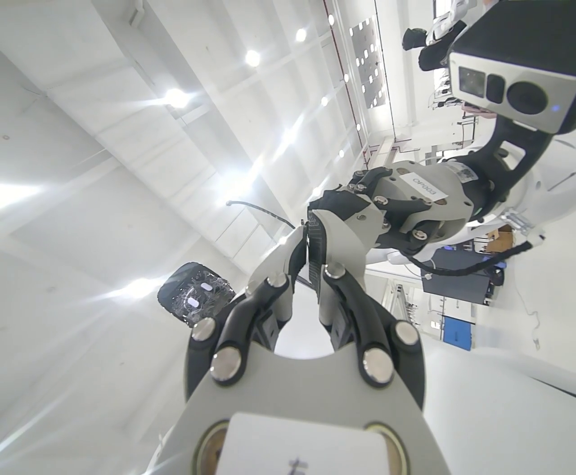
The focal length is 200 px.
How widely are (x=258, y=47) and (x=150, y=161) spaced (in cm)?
359.0

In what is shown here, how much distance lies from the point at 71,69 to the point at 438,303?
9.687m

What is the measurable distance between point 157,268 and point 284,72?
18.377ft

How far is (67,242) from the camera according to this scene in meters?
3.299

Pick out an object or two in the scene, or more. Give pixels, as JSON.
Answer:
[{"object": "zip tie", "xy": [265, 212]}]

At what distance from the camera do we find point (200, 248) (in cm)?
484.8

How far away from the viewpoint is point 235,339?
0.209 feet

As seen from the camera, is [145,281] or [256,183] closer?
[145,281]

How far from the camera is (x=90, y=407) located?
3.221 meters

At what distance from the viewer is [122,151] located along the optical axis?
11.462 ft

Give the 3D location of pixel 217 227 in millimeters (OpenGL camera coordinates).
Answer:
(-2088, -134, -4730)

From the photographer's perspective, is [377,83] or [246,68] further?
[377,83]

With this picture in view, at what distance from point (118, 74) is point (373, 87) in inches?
261.61

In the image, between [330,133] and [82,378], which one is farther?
[330,133]

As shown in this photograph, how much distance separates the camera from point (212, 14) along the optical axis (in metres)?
4.029

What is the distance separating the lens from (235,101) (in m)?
4.561

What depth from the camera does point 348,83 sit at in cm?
670.5

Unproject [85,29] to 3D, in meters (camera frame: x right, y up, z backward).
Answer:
(-3.364, 2.951, -3.020)
